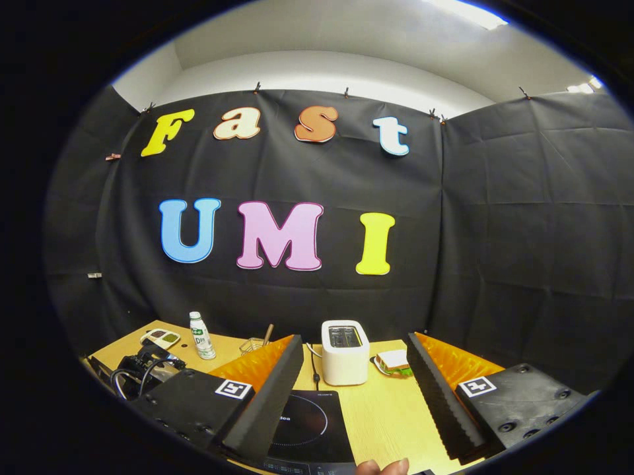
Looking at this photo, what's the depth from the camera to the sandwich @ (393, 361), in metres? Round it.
0.51 metres
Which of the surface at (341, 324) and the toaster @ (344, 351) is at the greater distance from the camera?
The surface at (341, 324)
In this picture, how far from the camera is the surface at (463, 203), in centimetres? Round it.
88 centimetres
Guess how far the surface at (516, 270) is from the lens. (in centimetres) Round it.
56 centimetres
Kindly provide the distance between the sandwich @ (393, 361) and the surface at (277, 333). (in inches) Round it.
23 inches
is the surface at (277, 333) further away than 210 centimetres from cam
No
